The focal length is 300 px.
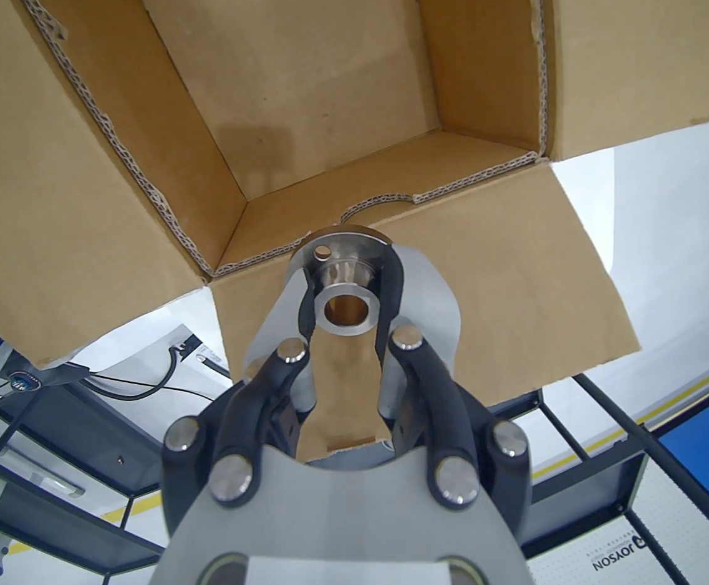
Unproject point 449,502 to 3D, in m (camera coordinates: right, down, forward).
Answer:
(0.017, 0.039, 0.054)

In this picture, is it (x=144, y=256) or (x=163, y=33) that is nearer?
(x=144, y=256)

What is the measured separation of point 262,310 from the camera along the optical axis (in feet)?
0.602

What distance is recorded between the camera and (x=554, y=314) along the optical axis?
6.28 inches

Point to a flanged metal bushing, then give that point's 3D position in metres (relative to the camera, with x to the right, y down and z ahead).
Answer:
[343,318], at (-0.006, 0.012, 0.132)

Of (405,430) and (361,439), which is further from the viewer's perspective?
(361,439)

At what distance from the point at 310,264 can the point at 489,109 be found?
186 millimetres

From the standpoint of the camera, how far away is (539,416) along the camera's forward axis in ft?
5.903

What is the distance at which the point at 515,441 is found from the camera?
0.068m

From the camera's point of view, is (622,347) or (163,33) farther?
(163,33)

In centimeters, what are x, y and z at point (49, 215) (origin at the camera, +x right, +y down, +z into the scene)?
(-15.8, -3.9, 14.3)

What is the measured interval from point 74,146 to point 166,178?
4.7 centimetres

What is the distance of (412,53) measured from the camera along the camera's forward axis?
25.3 centimetres

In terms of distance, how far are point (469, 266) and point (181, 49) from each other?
0.294 m

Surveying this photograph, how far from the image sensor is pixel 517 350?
16.1 centimetres

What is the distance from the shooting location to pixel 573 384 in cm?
166.1

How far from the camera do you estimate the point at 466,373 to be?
0.537 feet

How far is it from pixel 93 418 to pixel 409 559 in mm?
1578
